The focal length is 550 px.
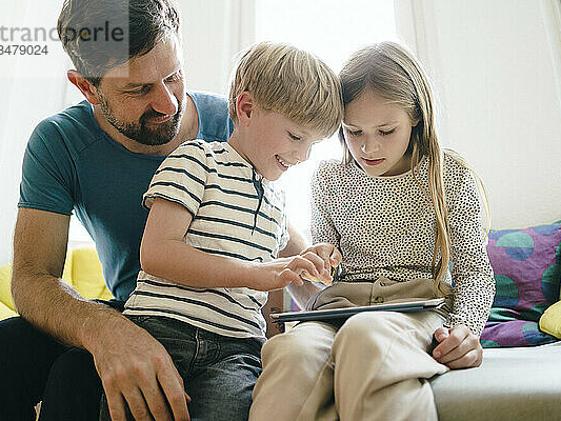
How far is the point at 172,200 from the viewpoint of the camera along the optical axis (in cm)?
95

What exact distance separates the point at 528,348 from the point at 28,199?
120cm

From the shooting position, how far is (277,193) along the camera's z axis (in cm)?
117

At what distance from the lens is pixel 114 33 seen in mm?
1220

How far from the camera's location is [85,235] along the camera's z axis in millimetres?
2625

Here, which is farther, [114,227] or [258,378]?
[114,227]

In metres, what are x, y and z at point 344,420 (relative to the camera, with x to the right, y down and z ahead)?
(0.09, 0.29, 0.77)

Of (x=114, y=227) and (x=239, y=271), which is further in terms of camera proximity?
(x=114, y=227)

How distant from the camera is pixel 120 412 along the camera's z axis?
83 centimetres

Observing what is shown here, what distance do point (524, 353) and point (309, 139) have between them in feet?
2.09

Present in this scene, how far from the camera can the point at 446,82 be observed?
2288mm

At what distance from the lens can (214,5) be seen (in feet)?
8.56

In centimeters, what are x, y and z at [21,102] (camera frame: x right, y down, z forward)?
(-114, -48, 245)

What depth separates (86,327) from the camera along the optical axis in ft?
3.13

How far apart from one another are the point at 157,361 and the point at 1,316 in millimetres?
1556

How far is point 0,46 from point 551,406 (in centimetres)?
243

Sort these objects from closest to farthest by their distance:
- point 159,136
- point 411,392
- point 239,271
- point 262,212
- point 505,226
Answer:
point 411,392 < point 239,271 < point 262,212 < point 159,136 < point 505,226

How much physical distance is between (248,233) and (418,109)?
50 centimetres

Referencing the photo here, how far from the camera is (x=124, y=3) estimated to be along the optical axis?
123 centimetres

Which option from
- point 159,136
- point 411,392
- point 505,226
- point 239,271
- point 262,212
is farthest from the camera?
point 505,226

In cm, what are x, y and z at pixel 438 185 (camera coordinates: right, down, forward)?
(35, -5, 121)

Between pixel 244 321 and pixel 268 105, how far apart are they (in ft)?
1.36

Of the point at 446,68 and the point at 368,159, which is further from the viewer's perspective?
the point at 446,68
